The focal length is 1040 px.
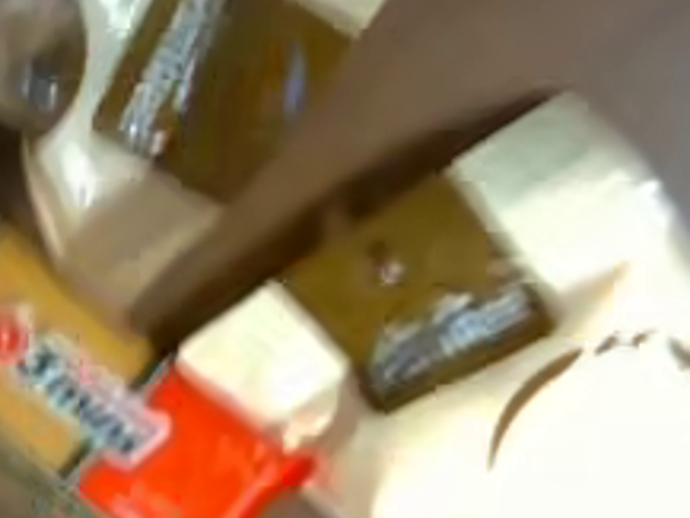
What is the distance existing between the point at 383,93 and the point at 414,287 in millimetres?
65

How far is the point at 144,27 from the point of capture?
321mm

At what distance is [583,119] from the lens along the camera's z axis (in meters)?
0.349

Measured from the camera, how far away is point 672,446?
0.370 m

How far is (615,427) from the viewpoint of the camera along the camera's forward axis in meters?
0.365

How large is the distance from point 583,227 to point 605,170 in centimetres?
1.9

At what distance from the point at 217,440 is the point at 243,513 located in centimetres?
2.8

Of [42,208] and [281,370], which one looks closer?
[42,208]

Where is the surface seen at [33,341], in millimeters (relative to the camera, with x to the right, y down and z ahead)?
(-108, 29, 350)

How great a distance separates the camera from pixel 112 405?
13.93 inches

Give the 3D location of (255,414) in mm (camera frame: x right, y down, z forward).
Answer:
(-32, 55, 369)

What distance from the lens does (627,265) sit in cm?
35.5

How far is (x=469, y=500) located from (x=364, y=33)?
0.521ft

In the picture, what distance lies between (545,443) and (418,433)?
1.55 inches

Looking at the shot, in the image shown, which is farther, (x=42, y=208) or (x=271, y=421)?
(x=271, y=421)

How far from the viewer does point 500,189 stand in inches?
13.71

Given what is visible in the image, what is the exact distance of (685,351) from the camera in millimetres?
363

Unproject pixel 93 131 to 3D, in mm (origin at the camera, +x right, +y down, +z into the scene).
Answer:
(-80, -41, 324)

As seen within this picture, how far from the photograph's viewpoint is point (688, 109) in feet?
1.181

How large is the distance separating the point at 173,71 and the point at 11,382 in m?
0.124
